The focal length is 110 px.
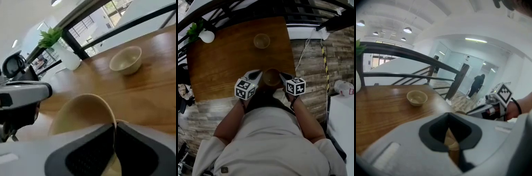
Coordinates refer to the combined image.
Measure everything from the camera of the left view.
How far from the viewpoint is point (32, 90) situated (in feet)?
0.542

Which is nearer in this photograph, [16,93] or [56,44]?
[16,93]

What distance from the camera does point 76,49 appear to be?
2.644ft

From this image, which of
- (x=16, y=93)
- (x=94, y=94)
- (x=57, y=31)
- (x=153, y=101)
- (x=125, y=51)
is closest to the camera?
(x=16, y=93)

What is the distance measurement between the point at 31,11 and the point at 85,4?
236.40 inches

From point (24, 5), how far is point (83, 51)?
566.5cm

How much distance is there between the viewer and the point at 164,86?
0.218m

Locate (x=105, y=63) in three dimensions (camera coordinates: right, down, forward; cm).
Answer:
(8.0, -11.2, 49.9)

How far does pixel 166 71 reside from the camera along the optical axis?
9.24 inches

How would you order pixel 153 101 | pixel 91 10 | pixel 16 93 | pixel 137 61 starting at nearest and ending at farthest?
pixel 16 93 < pixel 153 101 < pixel 137 61 < pixel 91 10

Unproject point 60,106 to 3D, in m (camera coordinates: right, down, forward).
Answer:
(-0.131, 0.087, 0.533)

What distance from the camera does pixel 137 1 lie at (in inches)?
54.61

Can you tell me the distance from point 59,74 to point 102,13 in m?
7.662

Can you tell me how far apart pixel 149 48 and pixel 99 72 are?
0.240 m

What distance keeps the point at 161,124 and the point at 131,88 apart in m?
0.137

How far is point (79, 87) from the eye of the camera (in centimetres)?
53.0

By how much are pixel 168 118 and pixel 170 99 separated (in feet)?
0.148

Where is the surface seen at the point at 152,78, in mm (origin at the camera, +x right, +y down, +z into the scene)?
(171, -23, 257)

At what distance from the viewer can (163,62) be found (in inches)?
10.14

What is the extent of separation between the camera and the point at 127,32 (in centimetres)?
192.2

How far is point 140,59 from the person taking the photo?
292 mm

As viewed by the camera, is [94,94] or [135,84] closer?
[135,84]

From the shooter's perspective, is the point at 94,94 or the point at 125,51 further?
the point at 94,94
